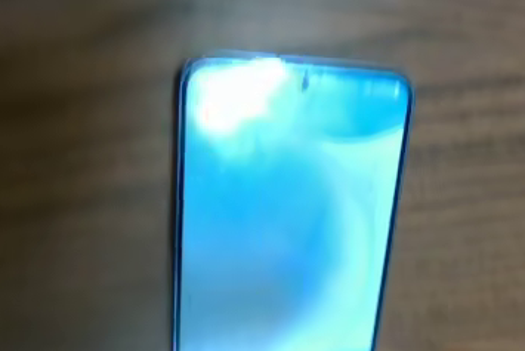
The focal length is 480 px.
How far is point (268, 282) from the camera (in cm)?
16.4
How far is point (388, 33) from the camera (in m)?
0.16
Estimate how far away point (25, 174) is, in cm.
14.6
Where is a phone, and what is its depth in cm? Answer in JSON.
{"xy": [293, 123], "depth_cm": 14.9}
